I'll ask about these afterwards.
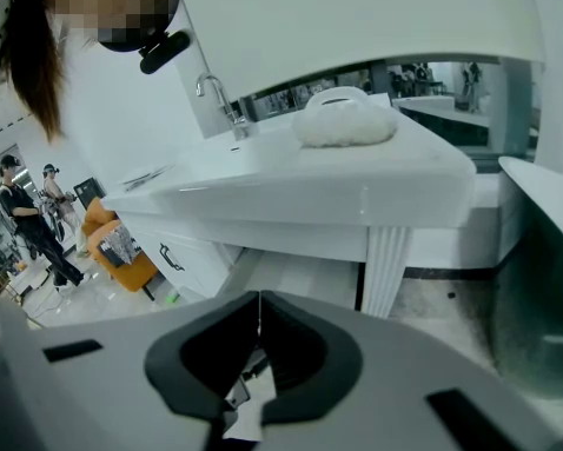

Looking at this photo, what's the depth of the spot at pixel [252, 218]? Around 19.2cm.
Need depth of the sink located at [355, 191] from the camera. Around 12.9cm.
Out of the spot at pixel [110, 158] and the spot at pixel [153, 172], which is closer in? The spot at pixel [153, 172].
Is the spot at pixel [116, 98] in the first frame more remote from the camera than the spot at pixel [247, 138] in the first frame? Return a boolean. True
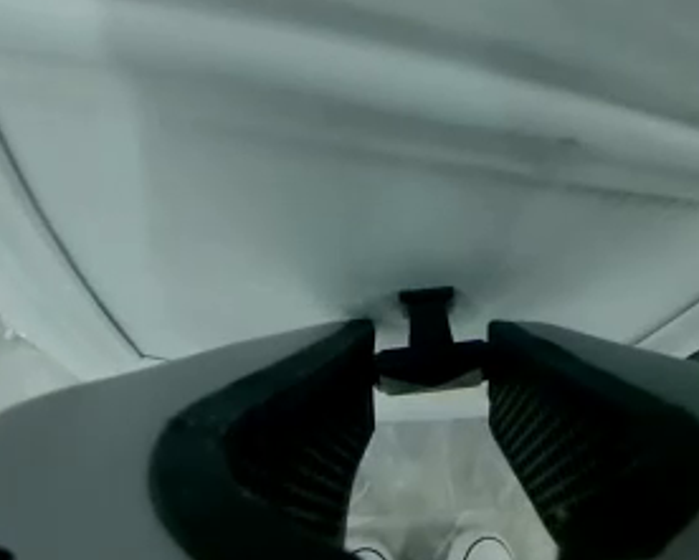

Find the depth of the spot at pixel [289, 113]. Around 6.1cm.
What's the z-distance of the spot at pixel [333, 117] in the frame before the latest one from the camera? Around 24.3cm.
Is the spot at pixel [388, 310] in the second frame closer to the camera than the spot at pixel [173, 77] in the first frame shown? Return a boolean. True
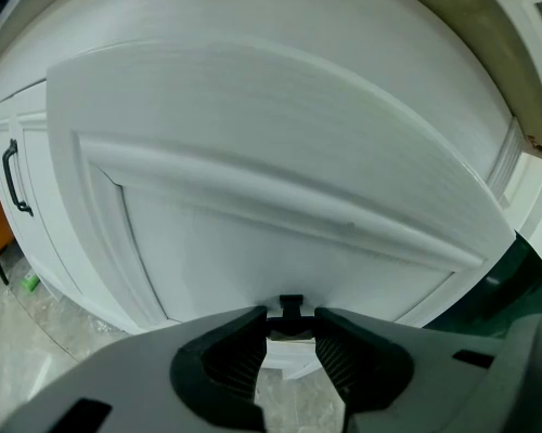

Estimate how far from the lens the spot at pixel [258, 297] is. Around 9.9cm.
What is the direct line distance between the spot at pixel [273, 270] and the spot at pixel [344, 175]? Around 6.2cm.
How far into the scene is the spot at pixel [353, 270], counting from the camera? Around 8.7cm.
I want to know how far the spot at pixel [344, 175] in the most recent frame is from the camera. Around 5.9cm.
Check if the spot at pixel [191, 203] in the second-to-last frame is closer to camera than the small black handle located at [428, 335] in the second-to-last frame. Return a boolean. True
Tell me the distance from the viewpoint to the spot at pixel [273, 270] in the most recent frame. Around 8.9cm.
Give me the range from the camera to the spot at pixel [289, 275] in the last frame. Around 9.1cm.
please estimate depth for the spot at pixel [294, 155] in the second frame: Around 6.9cm.
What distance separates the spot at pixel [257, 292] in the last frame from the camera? Around 9.8cm.
